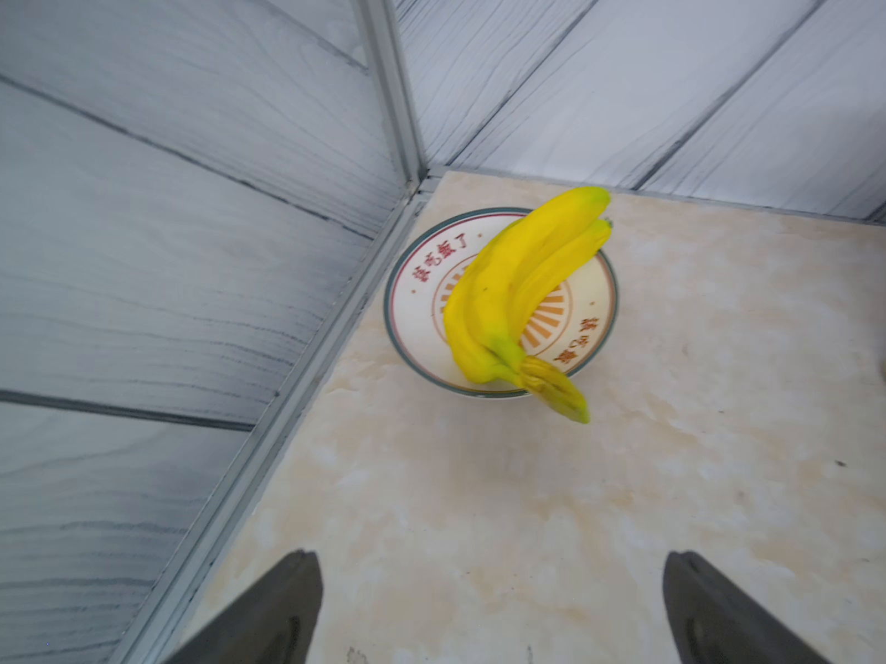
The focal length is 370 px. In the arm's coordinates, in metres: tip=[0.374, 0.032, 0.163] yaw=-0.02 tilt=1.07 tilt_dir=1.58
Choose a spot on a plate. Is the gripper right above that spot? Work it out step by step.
Plate: pixel (403, 288)
Where the gripper would land: (494, 598)
Gap right in the image ≈ -0.074 m
Gap up in the image ≈ 0.222 m
Image right, in the arm's axes = (cos(yaw), sin(yaw)) = (cos(-0.02), sin(-0.02)) = (1.000, -0.020)
Image up, in the arm's axes = (-sin(yaw), cos(yaw)) = (0.020, 1.000)
Move = gap right · image right + gap up · image up = -0.074 · (1.000, -0.020) + 0.222 · (0.020, 1.000) = (-0.070, 0.223) m
Goal = tip + move = (0.374, 0.032) + (-0.070, 0.223) = (0.304, 0.255) m
Length of the move = √((-0.070)² + 0.223²) = 0.234 m
Lined up (within 0.02 m)? 0.234 ≥ 0.02, so no
